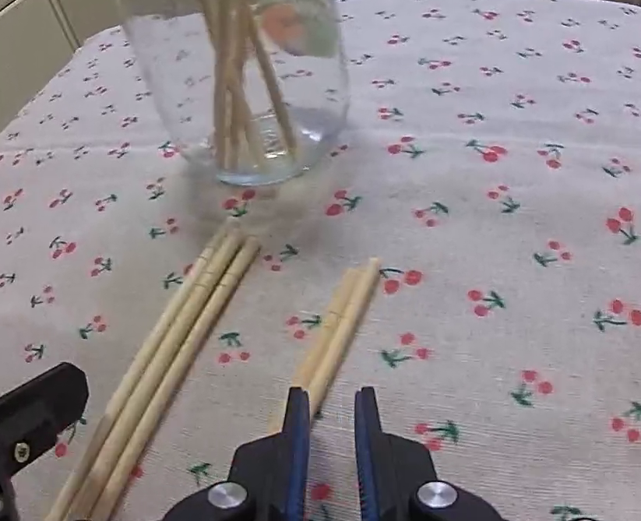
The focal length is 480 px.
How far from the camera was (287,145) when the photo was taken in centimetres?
19.9

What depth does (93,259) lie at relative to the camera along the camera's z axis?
0.663 feet

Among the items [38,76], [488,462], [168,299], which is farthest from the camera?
[38,76]

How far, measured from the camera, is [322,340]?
0.155m

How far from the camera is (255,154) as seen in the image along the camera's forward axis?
199 mm

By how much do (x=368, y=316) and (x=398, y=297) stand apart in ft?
0.041

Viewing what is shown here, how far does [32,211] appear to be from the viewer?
0.238 meters

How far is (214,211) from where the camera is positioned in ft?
0.676

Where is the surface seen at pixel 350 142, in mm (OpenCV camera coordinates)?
(14, -55, 219)

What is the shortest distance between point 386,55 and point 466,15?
7.6 cm

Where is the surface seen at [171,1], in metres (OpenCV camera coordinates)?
(-0.052, -0.091, 0.145)

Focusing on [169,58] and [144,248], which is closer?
[169,58]

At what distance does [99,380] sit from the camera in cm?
15.9

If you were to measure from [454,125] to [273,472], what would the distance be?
0.180m

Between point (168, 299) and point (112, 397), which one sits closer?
point (112, 397)

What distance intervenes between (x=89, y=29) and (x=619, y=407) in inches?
59.63

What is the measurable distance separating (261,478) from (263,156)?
0.472ft

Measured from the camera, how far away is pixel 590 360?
0.427 feet

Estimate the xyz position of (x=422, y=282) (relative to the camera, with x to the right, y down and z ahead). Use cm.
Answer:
(3.5, 0.7, 16.2)

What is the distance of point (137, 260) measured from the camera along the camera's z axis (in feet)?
0.643

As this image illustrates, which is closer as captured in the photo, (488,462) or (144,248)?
(488,462)

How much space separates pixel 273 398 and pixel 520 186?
0.414 ft

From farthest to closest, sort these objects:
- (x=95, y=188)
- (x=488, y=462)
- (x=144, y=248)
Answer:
(x=95, y=188), (x=144, y=248), (x=488, y=462)
